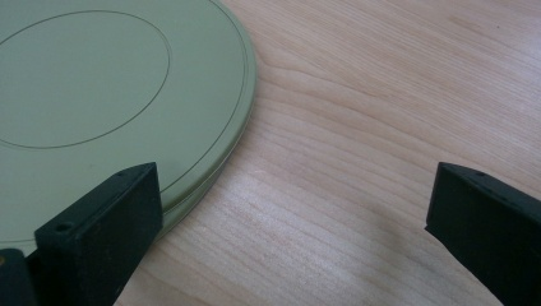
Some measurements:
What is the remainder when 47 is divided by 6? The remainder is 5, because 6 times 7 is 42.
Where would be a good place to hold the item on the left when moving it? By its outer edge, keeping it level
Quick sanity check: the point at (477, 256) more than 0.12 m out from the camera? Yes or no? No
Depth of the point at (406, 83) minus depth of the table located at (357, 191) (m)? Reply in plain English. The point at (406, 83) is farther from the camera than the table located at (357, 191) by 0.030 m.
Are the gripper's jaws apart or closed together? Apart
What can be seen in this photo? A round green disc-like object, a wood-grain surface and two dark gripper fingers
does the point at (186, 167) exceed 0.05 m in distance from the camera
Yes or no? Yes
